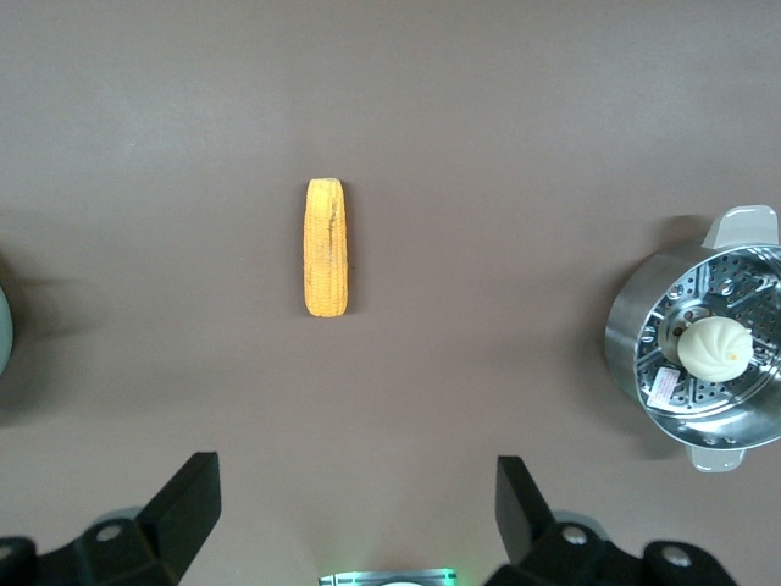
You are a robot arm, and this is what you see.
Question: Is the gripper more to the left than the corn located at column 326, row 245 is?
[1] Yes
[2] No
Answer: 2

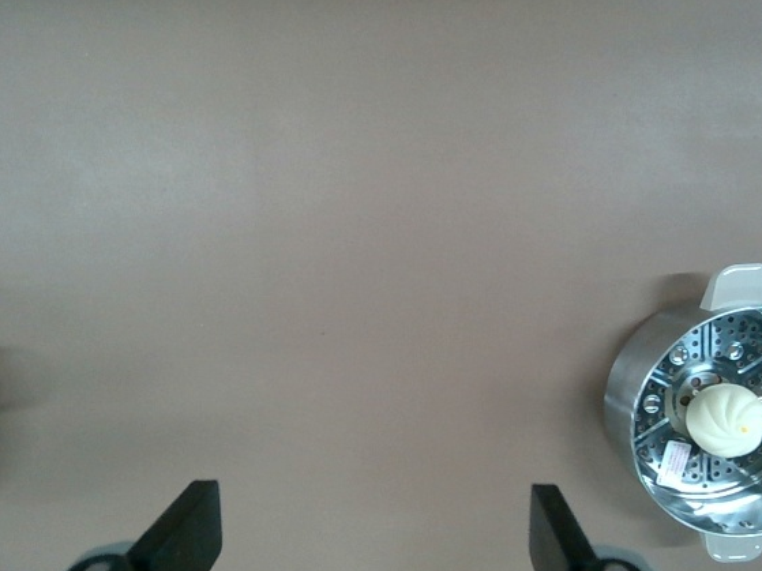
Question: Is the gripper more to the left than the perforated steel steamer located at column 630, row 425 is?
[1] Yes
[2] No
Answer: 1

